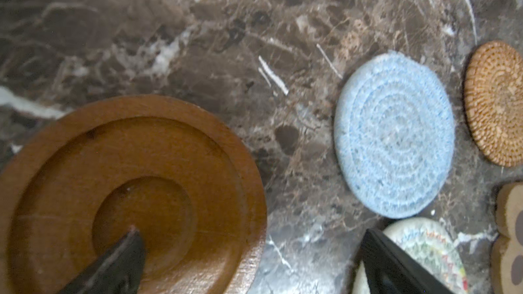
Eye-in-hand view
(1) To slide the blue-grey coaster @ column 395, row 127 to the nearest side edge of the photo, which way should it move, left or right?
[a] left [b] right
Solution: [b] right
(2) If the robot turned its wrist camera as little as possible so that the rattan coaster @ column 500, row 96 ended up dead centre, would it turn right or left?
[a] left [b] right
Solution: [b] right
